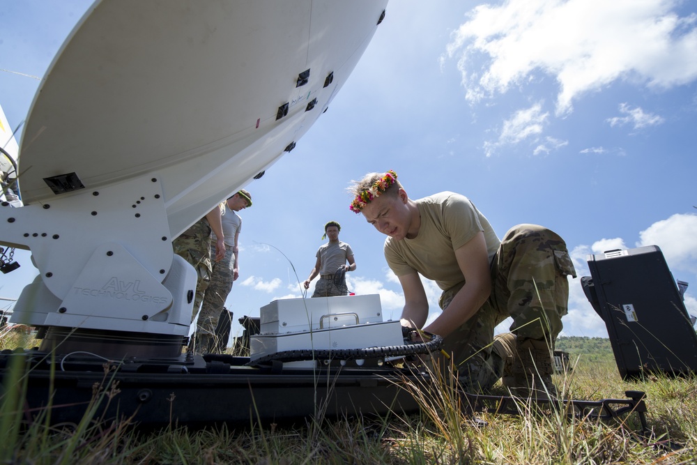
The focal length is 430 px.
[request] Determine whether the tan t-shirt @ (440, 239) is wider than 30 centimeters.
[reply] yes
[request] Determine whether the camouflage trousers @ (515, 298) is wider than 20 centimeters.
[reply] yes
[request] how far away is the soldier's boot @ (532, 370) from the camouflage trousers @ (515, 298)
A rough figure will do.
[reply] 24 centimeters
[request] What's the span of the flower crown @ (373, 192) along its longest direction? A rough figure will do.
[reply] 24 centimeters
